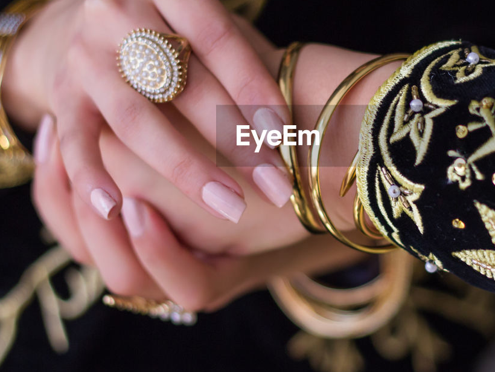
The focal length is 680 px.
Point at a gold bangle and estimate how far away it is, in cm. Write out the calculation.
Pixel: (348, 178)
Opposite edges: (337, 238), (356, 68)
Span in pixels = sqrt((356 - 337)**2 + (238 - 68)**2) = 171 px
Actual span ~ 4.8 cm
Distance from the camera = focal length * actual span / span in pixels = 680 * 4.8 / 171 = 19.1 cm
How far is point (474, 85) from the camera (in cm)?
16.6
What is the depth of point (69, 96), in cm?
21.0
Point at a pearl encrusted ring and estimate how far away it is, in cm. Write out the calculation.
Pixel: (154, 63)
Opposite edges: (124, 38), (183, 88)
Span in pixels = sqrt((183 - 124)**2 + (88 - 38)**2) = 77 px
Actual span ~ 2.3 cm
Distance from the camera = focal length * actual span / span in pixels = 680 * 2.3 / 77 = 20.3 cm
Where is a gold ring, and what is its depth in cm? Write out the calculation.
Pixel: (152, 309)
Opposite edges: (102, 297), (197, 318)
Span in pixels = sqrt((197 - 102)**2 + (318 - 297)**2) = 97 px
Actual span ~ 3.5 cm
Distance from the camera = focal length * actual span / span in pixels = 680 * 3.5 / 97 = 24.5 cm
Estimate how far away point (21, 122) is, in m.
0.253
